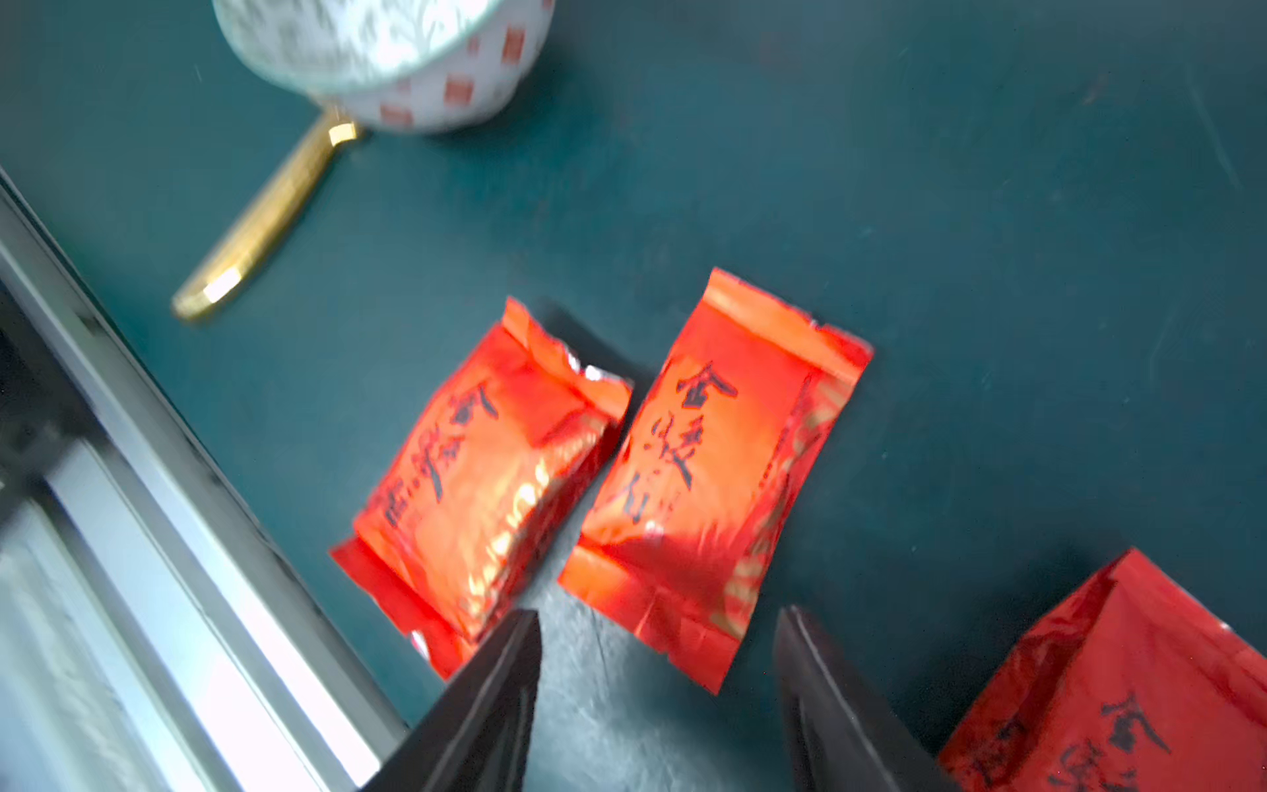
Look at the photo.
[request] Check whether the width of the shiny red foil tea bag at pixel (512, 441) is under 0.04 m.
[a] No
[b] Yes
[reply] a
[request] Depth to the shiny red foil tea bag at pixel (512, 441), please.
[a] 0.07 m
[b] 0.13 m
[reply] b
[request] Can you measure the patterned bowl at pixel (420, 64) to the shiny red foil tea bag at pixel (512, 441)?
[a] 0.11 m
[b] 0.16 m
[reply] a
